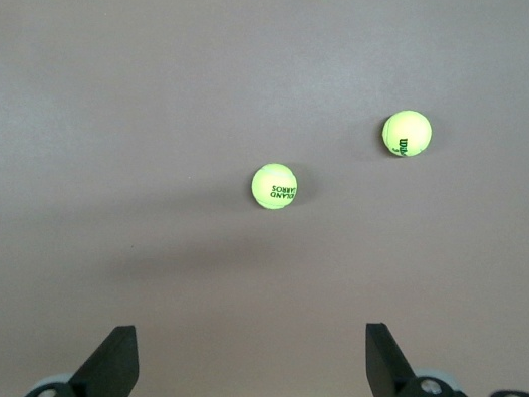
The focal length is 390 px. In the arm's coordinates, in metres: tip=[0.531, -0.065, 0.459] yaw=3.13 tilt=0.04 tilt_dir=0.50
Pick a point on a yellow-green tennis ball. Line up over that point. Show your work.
Yellow-green tennis ball: at (273, 187)
Spot straight below the gripper: (277, 192)
Gap right in the image ≈ -0.006 m
Gap up in the image ≈ 0.007 m
Image right, in the arm's axes = (cos(yaw), sin(yaw)) = (cos(3.13), sin(3.13)) = (-1.000, 0.012)
Image up, in the arm's axes = (-sin(yaw), cos(yaw)) = (-0.012, -1.000)
Move = gap right × image right + gap up × image up = -0.006 × (-1.000, 0.012) + 0.007 × (-0.012, -1.000) = (0.006, -0.007) m
Goal = tip + move = (0.531, -0.065) + (0.006, -0.007) = (0.537, -0.072) m
Distance to move = √(0.006² + (-0.007)²) = 0.009 m
Lined up to begin with (within 0.02 m)? 0.009 < 0.02, so yes
